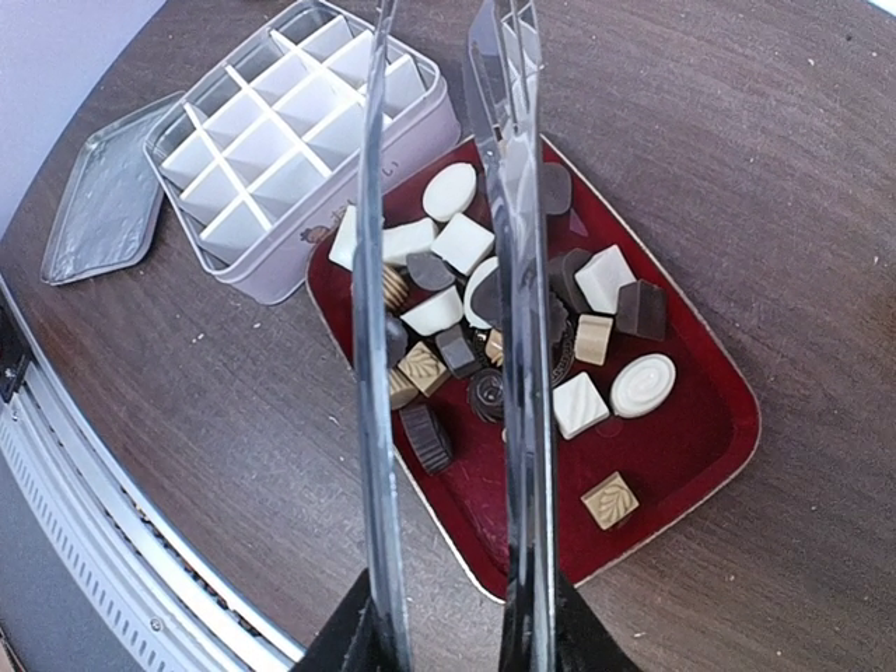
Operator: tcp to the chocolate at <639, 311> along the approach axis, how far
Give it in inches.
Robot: Estimated 5.6 in.
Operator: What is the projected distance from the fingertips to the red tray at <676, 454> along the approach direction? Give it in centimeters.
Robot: 11.7 cm from the fingertips.
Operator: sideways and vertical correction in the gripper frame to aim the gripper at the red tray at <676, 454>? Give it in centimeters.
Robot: Shift 11.3 cm to the right and 6.0 cm down.
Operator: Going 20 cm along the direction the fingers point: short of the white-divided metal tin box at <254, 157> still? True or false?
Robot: true
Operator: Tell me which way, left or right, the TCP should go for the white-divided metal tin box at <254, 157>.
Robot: Pretty sure it's left.
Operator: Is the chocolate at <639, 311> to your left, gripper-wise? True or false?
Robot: false
